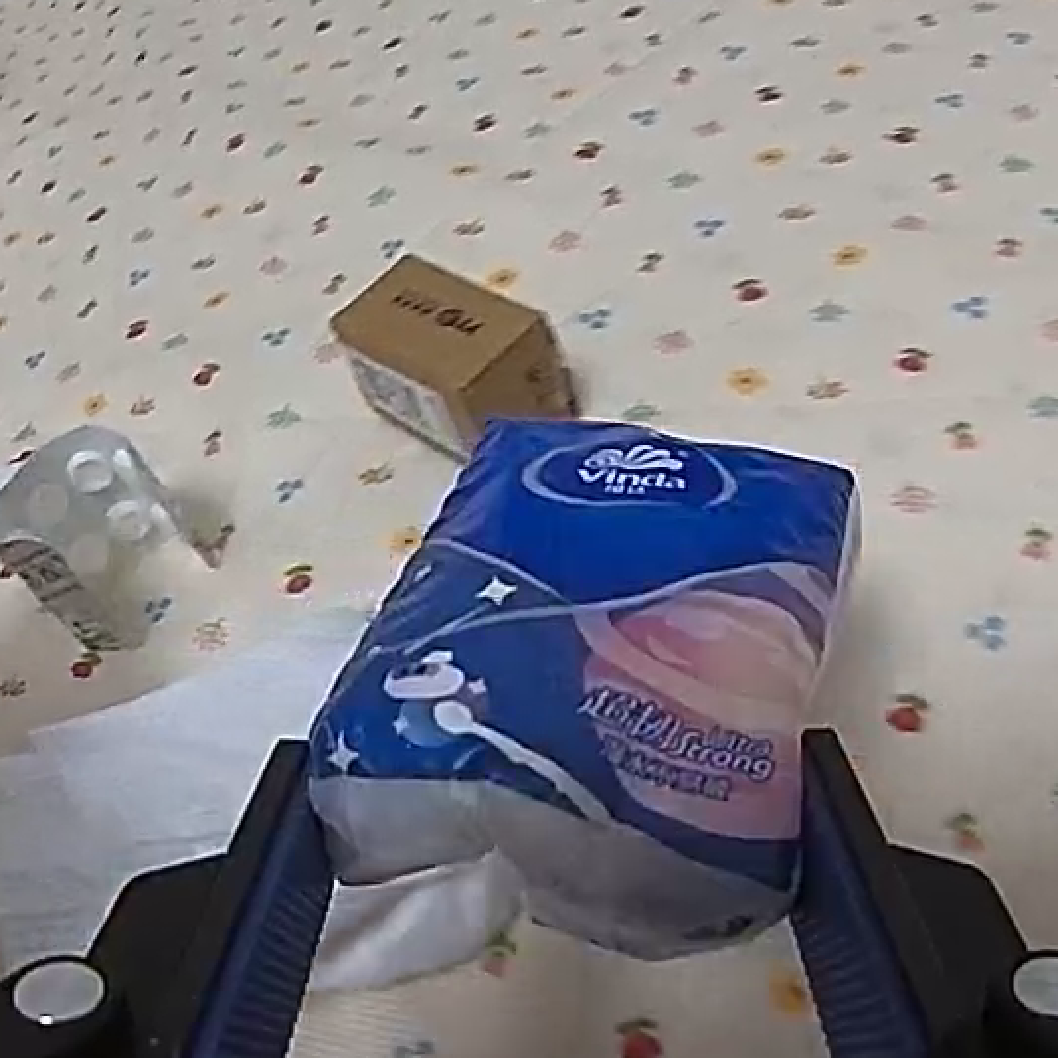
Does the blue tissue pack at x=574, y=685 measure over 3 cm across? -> yes
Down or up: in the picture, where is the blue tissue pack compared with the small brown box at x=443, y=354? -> down
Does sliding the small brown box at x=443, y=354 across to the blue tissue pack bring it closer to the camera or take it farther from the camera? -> closer
